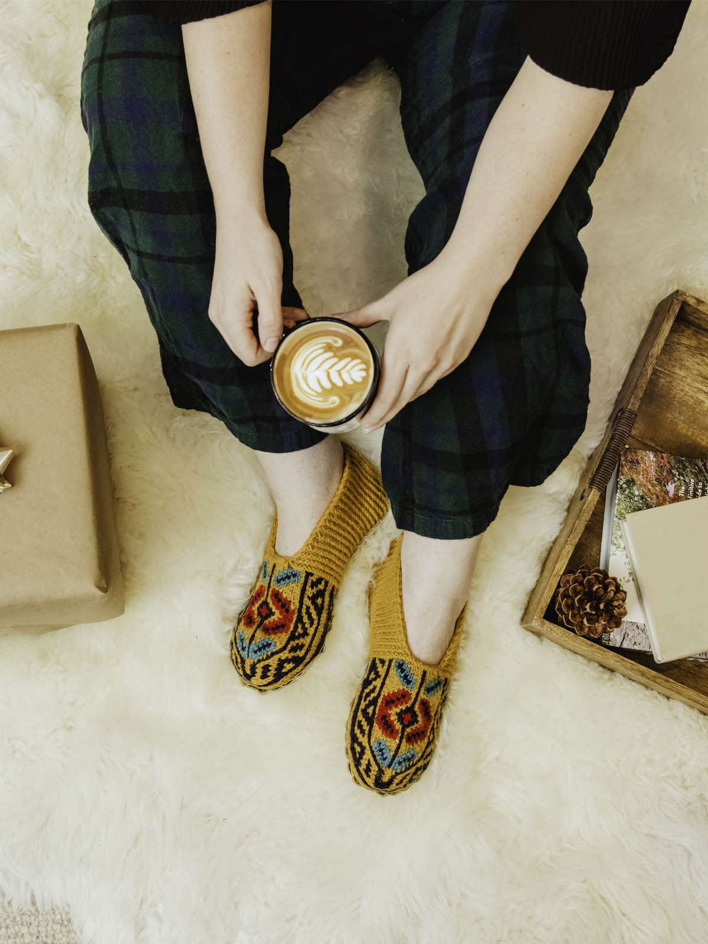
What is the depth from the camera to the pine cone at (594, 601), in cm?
75.9
